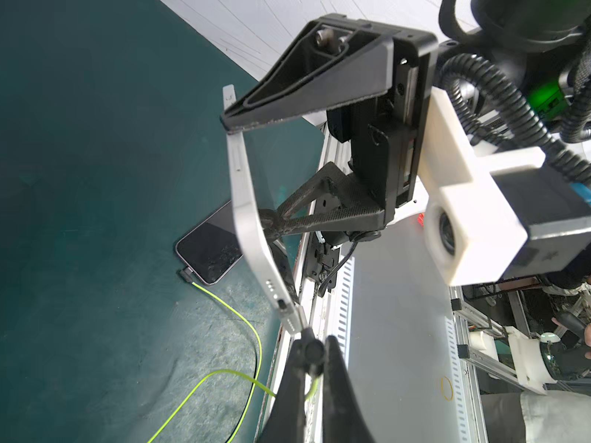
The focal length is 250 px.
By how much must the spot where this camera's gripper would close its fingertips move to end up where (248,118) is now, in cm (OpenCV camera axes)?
(-2.8, -9.4, 2.2)

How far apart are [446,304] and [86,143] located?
805mm

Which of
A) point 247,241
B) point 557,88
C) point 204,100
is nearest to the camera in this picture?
point 247,241

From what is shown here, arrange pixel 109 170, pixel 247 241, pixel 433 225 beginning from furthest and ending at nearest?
1. pixel 109 170
2. pixel 433 225
3. pixel 247 241

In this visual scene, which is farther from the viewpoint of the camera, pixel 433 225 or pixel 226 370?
pixel 226 370

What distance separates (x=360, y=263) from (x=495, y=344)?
592mm

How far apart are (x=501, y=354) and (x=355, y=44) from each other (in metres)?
0.98

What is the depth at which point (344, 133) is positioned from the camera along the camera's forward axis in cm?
18.2

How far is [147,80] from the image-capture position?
392 millimetres

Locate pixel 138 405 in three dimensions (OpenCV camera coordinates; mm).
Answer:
(-156, 173, 265)

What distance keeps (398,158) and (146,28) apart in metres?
0.49

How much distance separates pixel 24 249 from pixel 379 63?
348 mm

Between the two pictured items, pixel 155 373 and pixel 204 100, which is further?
pixel 204 100

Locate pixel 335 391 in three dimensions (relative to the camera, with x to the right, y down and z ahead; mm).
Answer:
(12, 45, 71)

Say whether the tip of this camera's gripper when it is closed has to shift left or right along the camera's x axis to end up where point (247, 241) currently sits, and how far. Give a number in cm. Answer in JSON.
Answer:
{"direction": "left", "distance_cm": 2.1}

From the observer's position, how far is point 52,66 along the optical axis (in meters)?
0.33

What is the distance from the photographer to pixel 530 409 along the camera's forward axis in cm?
80.6

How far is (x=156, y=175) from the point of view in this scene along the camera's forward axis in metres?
0.35

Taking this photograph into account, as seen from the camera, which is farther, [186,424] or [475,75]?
[186,424]

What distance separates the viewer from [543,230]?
83mm

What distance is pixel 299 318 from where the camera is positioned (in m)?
0.10

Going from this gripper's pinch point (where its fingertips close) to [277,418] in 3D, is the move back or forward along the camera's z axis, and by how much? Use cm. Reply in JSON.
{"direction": "back", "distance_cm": 3.3}

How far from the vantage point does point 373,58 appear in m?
0.10

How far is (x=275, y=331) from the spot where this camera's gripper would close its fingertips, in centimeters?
29.3

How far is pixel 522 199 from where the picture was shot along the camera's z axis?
0.293 ft

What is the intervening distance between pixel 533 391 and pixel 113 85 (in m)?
1.19

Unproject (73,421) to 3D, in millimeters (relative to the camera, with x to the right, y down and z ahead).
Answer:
(-196, 166, 238)
